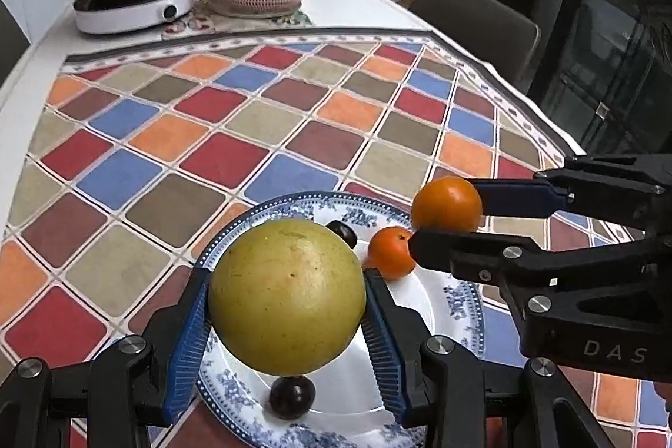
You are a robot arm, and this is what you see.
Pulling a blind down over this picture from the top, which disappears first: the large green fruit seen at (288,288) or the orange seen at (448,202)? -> the orange
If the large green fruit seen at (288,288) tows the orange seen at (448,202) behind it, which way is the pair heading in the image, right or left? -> left
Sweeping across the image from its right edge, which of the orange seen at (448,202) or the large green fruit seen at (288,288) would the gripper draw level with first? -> the orange
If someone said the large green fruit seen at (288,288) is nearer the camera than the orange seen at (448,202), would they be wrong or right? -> right
